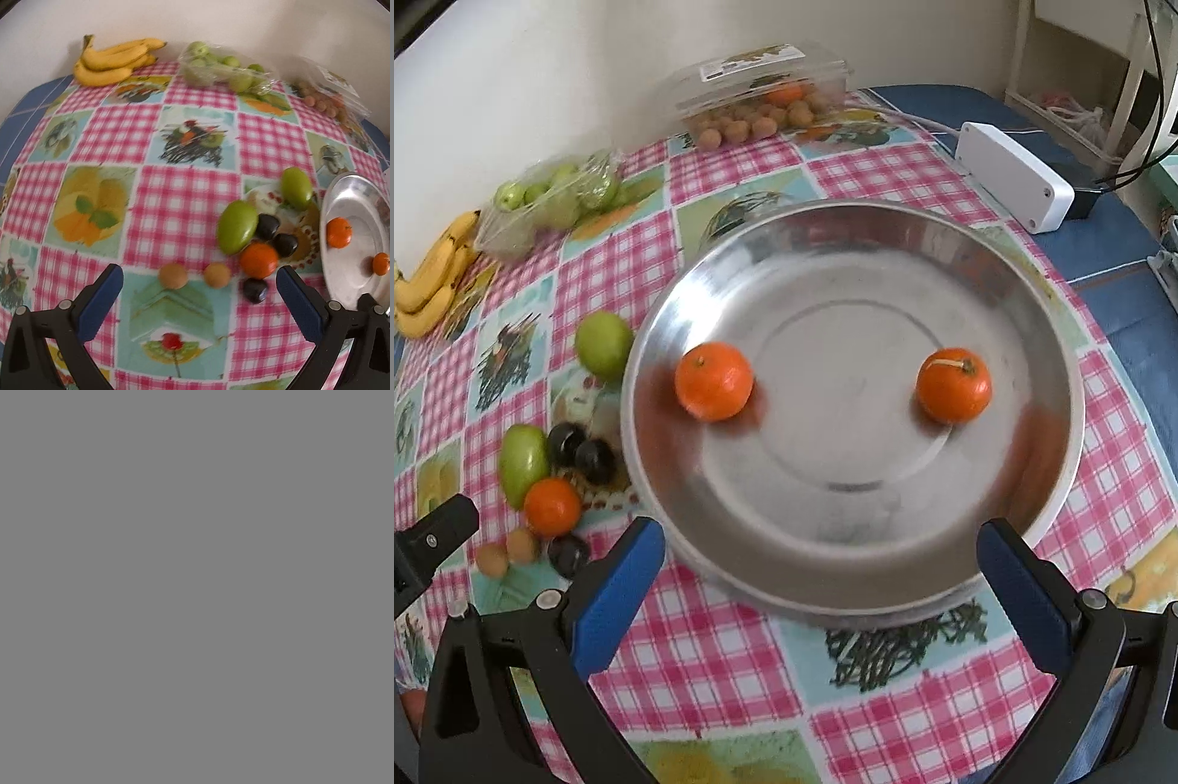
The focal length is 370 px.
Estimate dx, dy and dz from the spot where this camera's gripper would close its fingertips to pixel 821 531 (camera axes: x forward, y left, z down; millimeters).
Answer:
(41, -4, 22)

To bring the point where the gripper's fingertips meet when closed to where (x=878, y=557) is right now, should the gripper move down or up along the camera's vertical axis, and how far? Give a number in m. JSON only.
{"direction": "down", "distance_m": 0.032}

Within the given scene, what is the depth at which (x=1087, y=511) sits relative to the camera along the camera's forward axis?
141mm

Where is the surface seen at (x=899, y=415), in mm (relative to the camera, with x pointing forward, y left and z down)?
(185, -58, 12)

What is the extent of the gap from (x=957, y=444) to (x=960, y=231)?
0.13 metres

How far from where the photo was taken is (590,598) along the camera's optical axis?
6.6 centimetres

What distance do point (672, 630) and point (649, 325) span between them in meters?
0.17

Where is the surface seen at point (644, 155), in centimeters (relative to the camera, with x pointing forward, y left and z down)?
(36.9, 18.1, -29.5)

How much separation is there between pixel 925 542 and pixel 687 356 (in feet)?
0.48

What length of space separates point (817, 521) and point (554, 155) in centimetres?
50.8

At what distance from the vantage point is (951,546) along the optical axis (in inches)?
5.75

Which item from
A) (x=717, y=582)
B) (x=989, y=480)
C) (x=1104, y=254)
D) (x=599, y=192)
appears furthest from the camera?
(x=599, y=192)

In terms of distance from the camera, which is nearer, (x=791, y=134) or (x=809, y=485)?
(x=809, y=485)

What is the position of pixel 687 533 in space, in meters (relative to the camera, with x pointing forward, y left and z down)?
(0.150, 0.044, 0.061)

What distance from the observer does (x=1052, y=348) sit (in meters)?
0.15

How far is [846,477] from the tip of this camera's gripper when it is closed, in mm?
54

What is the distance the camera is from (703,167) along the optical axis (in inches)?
12.42

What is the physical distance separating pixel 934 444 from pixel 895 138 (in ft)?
0.98

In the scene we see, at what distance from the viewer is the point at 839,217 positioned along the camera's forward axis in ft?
0.71

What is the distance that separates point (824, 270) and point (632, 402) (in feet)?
0.46

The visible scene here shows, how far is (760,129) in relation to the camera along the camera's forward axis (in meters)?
0.32

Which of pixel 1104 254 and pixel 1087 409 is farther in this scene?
pixel 1104 254

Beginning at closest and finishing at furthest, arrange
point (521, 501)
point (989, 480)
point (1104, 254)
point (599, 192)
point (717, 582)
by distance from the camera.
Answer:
point (717, 582), point (989, 480), point (521, 501), point (1104, 254), point (599, 192)

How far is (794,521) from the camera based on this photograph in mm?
171

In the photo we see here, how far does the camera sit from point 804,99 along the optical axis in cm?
29.4

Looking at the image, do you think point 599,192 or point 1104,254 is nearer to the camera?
point 1104,254

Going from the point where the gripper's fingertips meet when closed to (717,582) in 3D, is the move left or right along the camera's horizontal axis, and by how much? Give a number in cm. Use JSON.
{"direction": "left", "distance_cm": 4.2}
